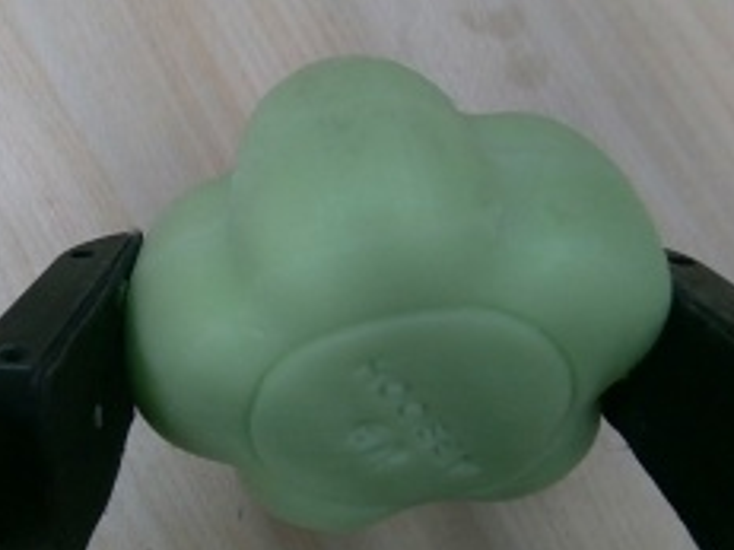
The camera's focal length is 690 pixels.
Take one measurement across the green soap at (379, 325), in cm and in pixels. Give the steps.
Physical span: about 5.4 cm
Edge pixels: (260, 498), (523, 116)
Apparent span = sqrt((523 - 260)^2 + (498 - 116)^2) = 464 px
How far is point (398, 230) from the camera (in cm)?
6.5
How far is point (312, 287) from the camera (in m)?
0.07
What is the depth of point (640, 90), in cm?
13.6
